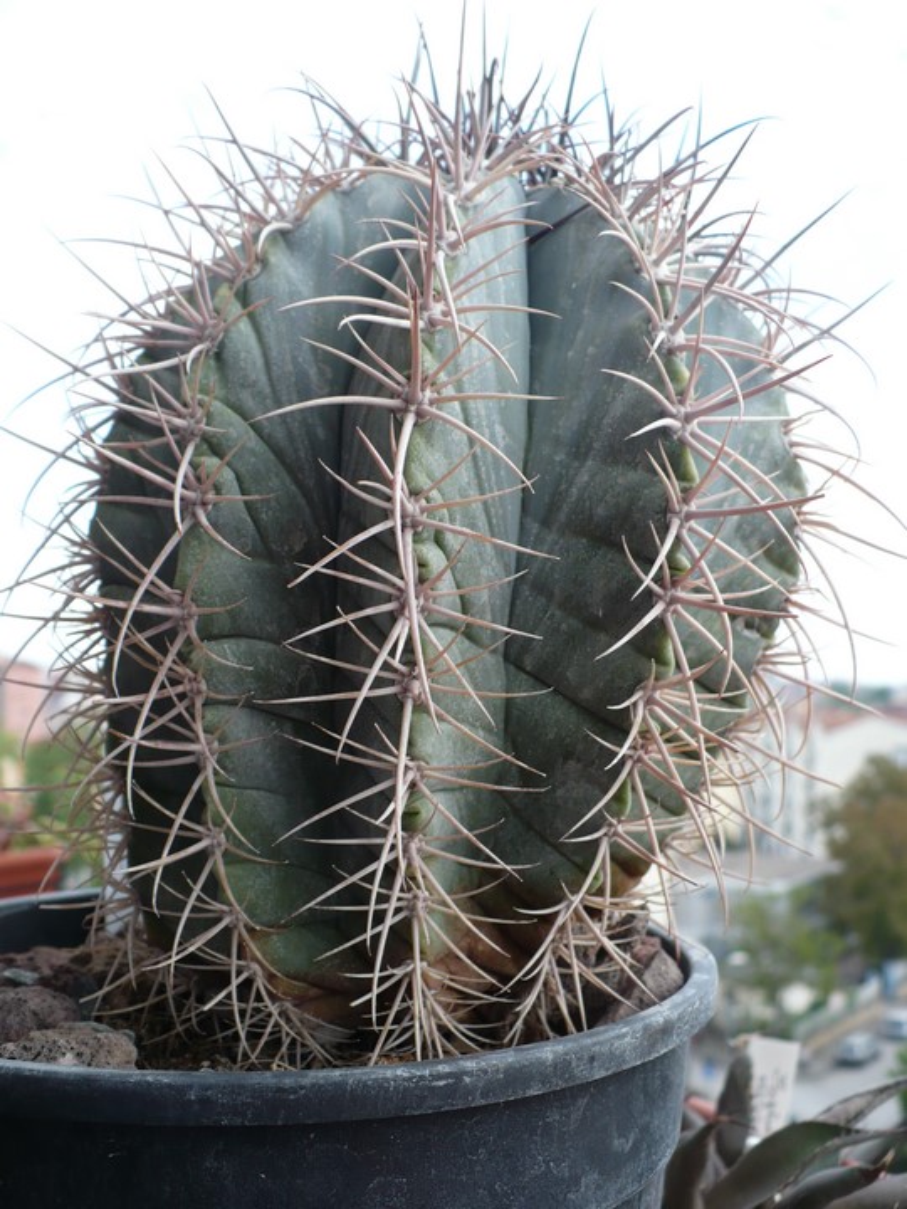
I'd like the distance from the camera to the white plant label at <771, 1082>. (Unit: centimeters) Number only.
67.2
